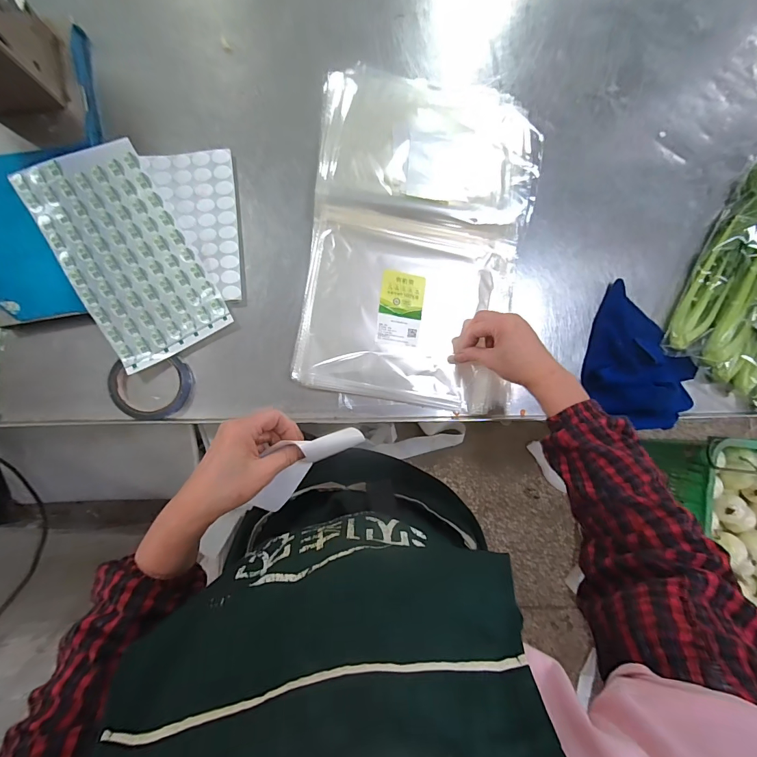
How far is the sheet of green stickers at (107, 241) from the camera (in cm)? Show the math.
Endpoints: (64, 156), (182, 352)
Real size ≈ 28.3 cm
Size in the image = sqrt((182 - 64)^2 + (352 - 156)^2) = 229 px
Focal length ≈ 390 px
Depth = focal length * real size / size in the image = 390 * 28.3 / 229 = 48.2 cm
